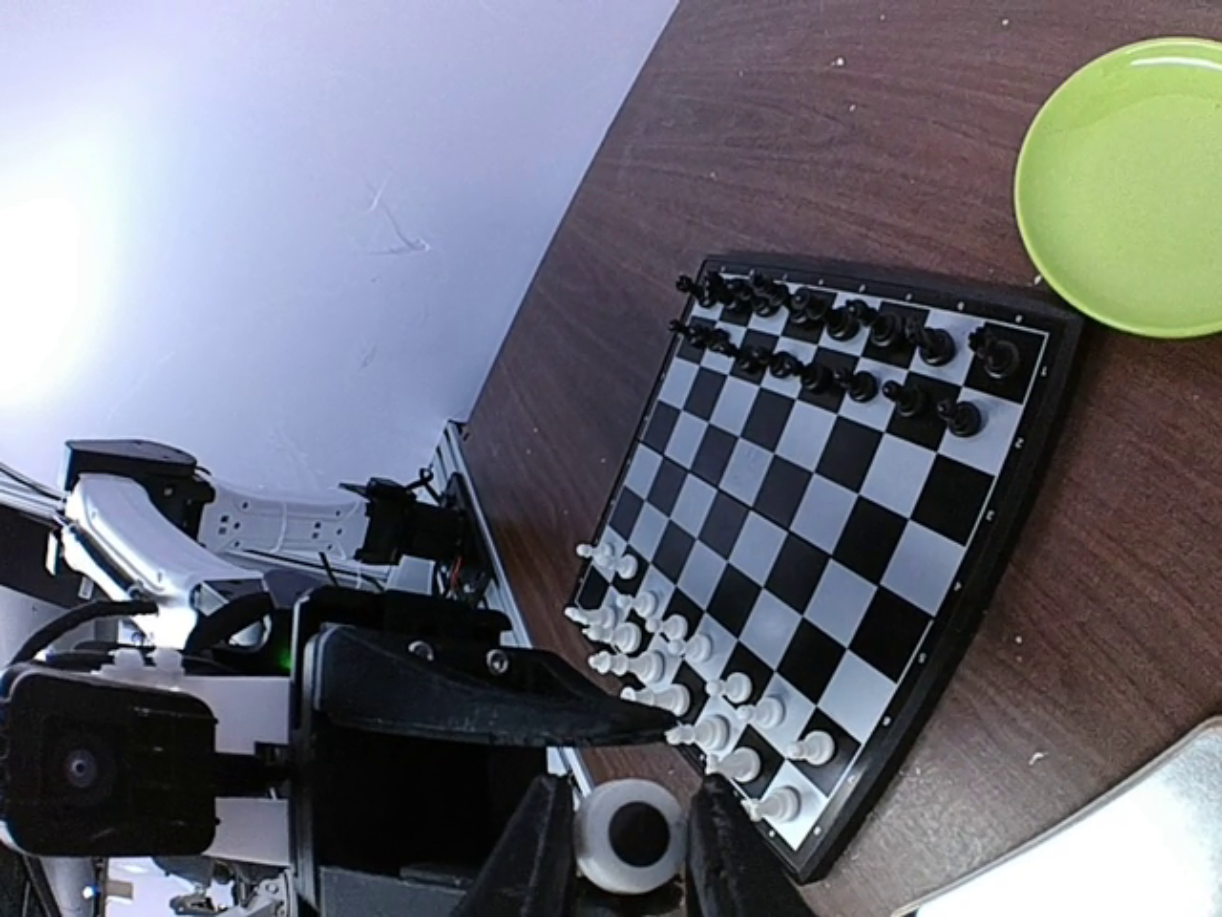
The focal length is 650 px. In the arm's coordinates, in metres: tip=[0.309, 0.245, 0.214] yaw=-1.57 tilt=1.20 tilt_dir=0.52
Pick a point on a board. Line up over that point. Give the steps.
Board: at (854, 501)
Spot straight below the gripper: (1042, 748)
Error right in the picture ≈ -0.059 m
Error up in the picture ≈ 0.128 m
Picture right, in the arm's axes = (cos(yaw), sin(yaw)) = (cos(-1.57), sin(-1.57)) = (0.001, -1.000)
Picture up, in the arm's axes = (-sin(yaw), cos(yaw)) = (1.000, 0.001)
Move = error right · picture right + error up · picture up = -0.059 · (0.001, -1.000) + 0.128 · (1.000, 0.001) = (0.128, 0.059) m
Target = tip + move = (0.309, 0.245) + (0.128, 0.059) = (0.437, 0.304) m
Length of the move = √(0.128² + 0.059²) = 0.141 m
Lined up to begin with (within 0.02 m)? 0.141 ≥ 0.02, so no
